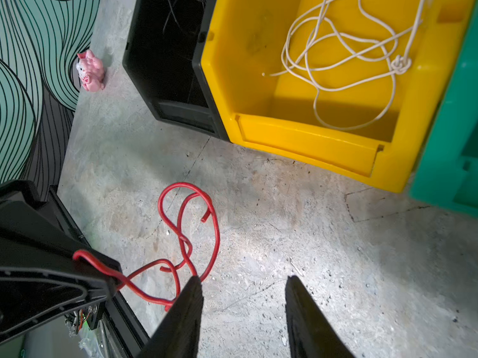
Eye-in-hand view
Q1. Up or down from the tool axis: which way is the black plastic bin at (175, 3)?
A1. up

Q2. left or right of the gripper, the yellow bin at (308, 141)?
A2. right

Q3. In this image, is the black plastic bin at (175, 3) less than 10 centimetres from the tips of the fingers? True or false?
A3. false

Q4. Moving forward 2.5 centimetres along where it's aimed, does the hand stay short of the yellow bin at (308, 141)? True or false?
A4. true

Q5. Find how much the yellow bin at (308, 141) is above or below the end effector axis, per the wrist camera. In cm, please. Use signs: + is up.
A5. 4.1

